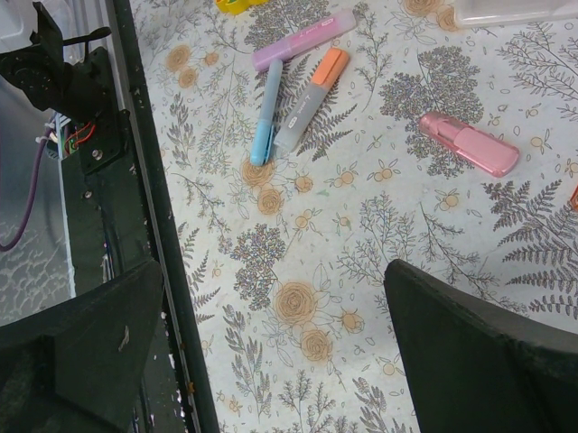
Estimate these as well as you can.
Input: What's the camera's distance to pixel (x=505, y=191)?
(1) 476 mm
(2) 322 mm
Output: 2
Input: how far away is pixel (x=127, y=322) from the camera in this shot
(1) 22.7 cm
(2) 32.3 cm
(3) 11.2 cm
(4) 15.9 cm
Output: 3
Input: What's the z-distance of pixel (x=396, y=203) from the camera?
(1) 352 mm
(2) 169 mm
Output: 1
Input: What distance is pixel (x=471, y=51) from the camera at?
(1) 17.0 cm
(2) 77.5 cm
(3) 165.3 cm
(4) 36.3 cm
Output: 4
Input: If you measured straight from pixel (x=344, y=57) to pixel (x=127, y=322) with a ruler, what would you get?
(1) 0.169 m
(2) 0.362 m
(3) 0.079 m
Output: 2
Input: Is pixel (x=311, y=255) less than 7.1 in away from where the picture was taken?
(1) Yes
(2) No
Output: 2
